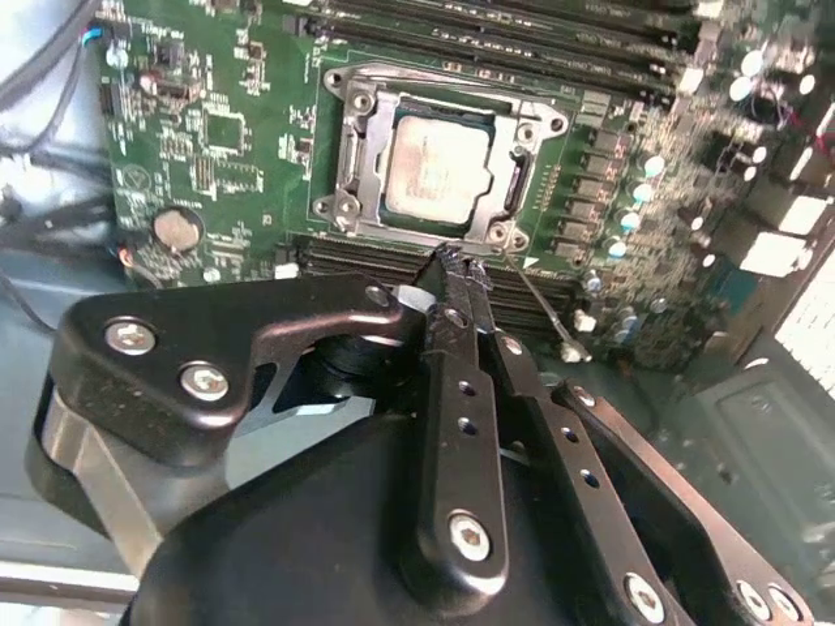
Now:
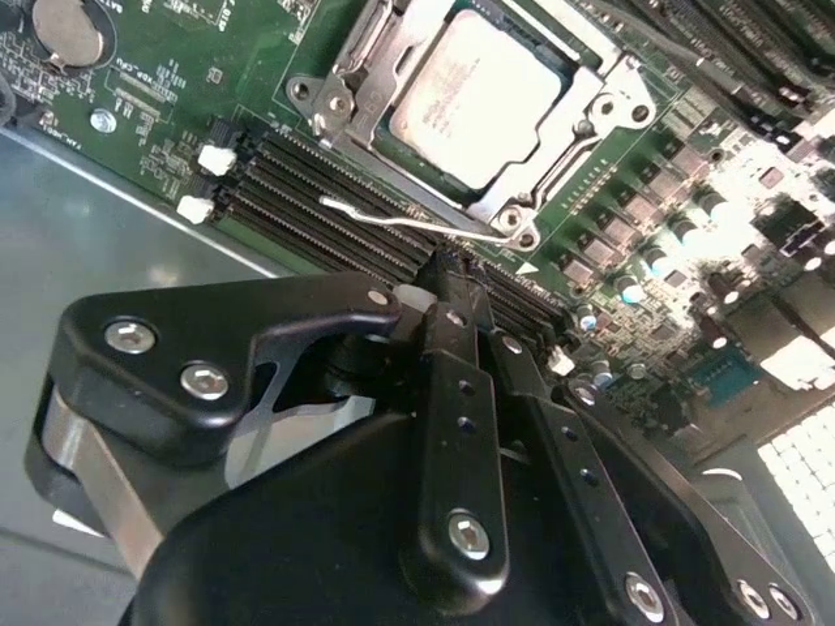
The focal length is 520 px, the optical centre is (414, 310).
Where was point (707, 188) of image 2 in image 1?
[638, 151]
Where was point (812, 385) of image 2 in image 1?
[795, 267]
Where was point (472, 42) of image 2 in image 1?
[417, 133]
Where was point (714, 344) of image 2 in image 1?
[704, 263]
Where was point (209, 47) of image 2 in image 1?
[258, 205]
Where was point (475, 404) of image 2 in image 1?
on the gripper
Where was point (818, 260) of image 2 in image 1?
[753, 168]
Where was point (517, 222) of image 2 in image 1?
[503, 233]
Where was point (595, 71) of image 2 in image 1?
[508, 113]
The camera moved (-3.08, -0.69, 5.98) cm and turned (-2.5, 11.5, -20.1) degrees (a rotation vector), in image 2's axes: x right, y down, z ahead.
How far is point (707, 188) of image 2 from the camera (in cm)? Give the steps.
In image 1: (638, 151)
Lens distortion: small
Without the rotation = (638, 151) rotated by (2.5, -11.5, 20.1) degrees = (567, 203)
Shift in x = 567 − 707 = -140 px
Pixels from centre = 567 − 414 = 153 px
Depth = (focal length × move right − pixels from centre × move ahead) ÷ shift = (520 × (-3.08) − 153 × 5.98) ÷ (-140) = (-1601.6 − 914.94) ÷ (-140) = -2516.54 ÷ (-140) = 18.0 cm
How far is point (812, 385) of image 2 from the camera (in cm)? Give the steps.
In image 1: (795, 267)
Lens distortion: small
Without the rotation = (795, 267) rotated by (2.5, -11.5, 20.1) degrees = (651, 352)
Shift in x = 651 − 812 = -161 px
Pixels from centre = 651 − 414 = 237 px
Depth = (focal length × move right − pixels from centre × move ahead) ÷ shift = (520 × (-3.08) − 237 × 5.98) ÷ (-161) = (-1601.6 − 1417.26) ÷ (-161) = -3018.86 ÷ (-161) = 18.8 cm
